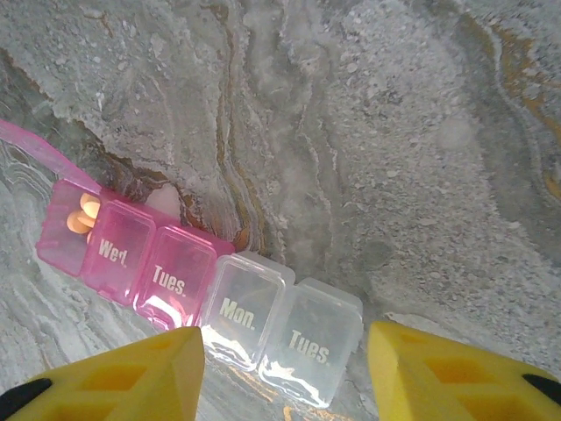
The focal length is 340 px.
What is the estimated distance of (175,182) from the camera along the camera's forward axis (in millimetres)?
159

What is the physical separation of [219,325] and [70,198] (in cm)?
9.6

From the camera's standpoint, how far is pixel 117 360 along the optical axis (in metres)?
0.072

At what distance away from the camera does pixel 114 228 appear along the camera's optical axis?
14.2cm

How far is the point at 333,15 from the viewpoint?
14.0cm

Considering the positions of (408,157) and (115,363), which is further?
(408,157)

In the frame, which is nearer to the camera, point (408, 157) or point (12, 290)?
point (408, 157)

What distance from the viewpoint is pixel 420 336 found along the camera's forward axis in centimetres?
8.0

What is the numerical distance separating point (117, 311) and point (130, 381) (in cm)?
10.9

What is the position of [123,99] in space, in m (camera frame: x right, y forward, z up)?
(-0.078, 0.166, 0.055)

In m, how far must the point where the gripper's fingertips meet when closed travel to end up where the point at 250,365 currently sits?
0.041

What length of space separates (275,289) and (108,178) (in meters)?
0.105

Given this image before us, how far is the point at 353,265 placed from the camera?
139 millimetres

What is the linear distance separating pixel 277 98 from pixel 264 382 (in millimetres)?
124

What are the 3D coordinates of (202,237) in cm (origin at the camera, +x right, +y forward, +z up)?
(-3.1, 13.7, -1.1)

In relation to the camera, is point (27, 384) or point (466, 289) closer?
point (27, 384)

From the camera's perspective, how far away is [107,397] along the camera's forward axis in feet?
0.194

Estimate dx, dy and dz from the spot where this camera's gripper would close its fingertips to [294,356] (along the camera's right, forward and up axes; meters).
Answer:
(0.004, 0.029, -0.017)

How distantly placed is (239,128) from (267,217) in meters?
0.041

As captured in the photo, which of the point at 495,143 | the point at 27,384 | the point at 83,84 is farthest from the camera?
the point at 83,84

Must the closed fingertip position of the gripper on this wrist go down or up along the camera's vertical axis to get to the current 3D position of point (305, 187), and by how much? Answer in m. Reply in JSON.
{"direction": "up", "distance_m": 0.045}

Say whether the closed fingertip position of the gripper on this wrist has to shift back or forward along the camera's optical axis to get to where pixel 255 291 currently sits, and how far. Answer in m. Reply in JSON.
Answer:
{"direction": "forward", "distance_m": 0.032}

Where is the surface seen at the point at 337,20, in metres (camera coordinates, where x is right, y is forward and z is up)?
(0.023, 0.139, 0.078)

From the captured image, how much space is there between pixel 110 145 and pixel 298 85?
0.097 m

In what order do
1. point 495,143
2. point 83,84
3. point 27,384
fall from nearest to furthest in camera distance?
1. point 27,384
2. point 495,143
3. point 83,84

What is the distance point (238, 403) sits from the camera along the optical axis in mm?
153

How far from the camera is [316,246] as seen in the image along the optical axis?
0.143 m
